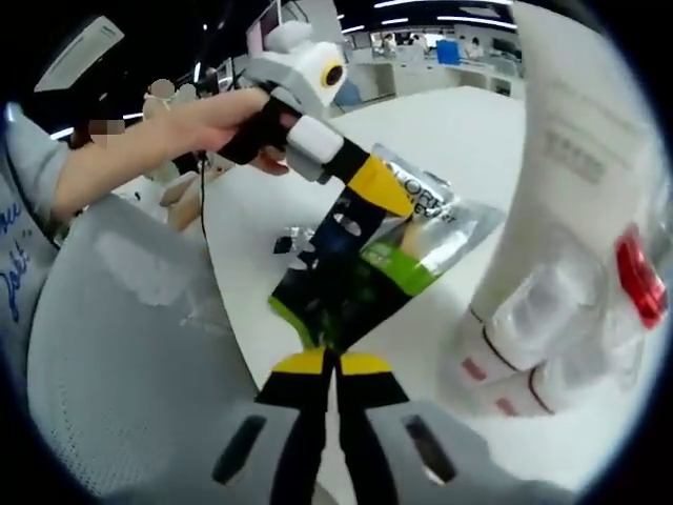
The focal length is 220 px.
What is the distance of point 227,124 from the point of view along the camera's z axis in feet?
0.469

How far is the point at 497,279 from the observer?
8.2 cm

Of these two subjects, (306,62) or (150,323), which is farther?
(150,323)

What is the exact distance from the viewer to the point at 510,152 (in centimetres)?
26.7

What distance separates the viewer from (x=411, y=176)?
0.146 meters

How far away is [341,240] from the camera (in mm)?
165

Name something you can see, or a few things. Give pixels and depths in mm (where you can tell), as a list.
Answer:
- white tube (573, 179)
- red collar (636, 265)
- silver sachet (363, 268): 154 mm

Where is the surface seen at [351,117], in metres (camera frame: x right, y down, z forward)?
(0.044, -0.331, 0.474)

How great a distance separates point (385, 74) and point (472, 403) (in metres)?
3.780

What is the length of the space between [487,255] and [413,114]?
16.59 inches

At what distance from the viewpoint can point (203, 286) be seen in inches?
9.30

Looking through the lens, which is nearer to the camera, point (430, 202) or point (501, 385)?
point (501, 385)

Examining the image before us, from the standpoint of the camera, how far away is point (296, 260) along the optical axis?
0.180 meters

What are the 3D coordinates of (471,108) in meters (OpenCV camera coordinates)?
(0.382, -0.394, 0.429)

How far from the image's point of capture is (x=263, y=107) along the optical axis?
0.416 ft

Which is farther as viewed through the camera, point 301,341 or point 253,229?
point 253,229

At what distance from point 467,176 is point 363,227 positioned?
19.8 cm

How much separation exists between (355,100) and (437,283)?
344.6cm
